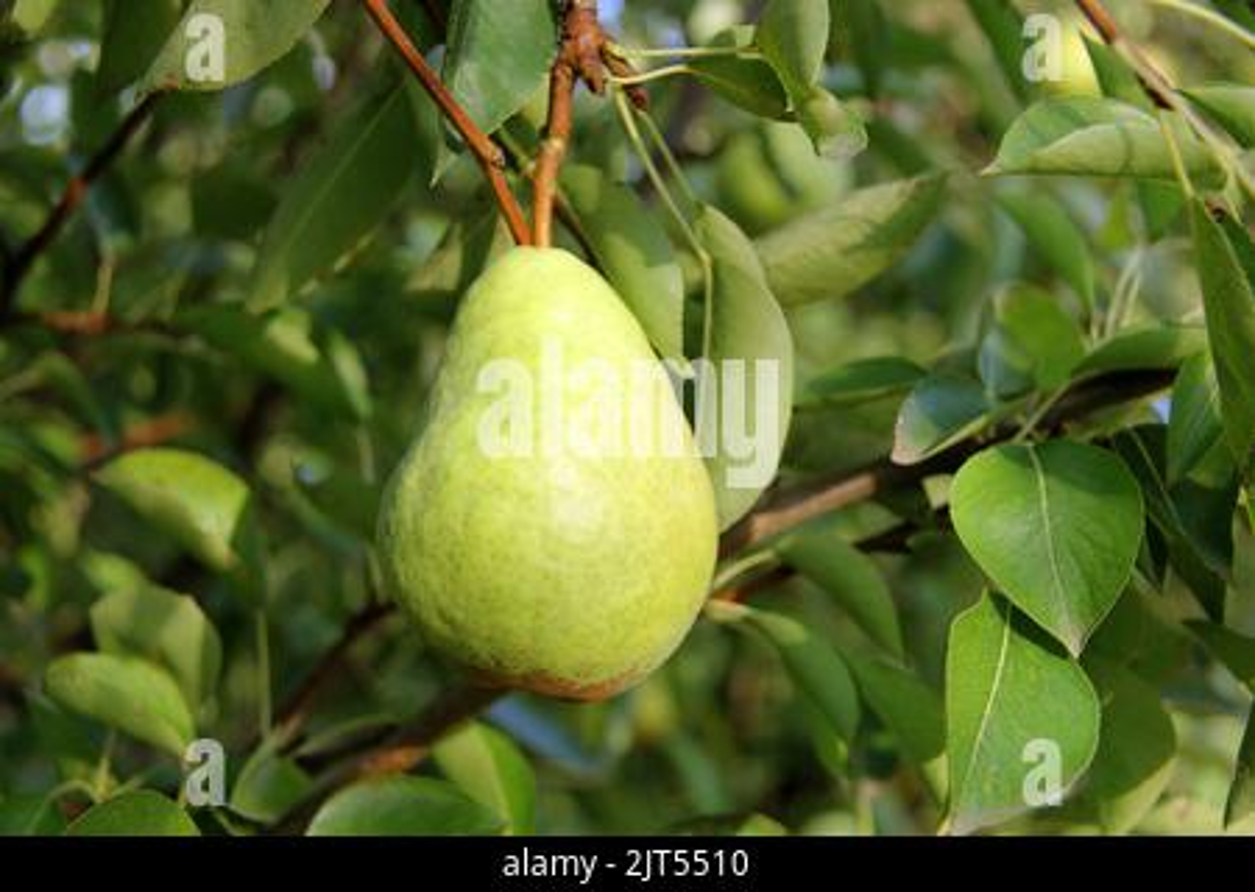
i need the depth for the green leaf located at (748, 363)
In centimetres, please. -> ~63.2 centimetres
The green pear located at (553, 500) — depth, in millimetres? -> ~572 millimetres
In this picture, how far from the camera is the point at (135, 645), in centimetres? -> ~78.5 centimetres
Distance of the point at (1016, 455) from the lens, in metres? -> ~0.649 metres
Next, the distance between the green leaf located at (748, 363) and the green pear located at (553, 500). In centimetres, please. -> ~8.0 centimetres
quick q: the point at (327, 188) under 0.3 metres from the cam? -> no
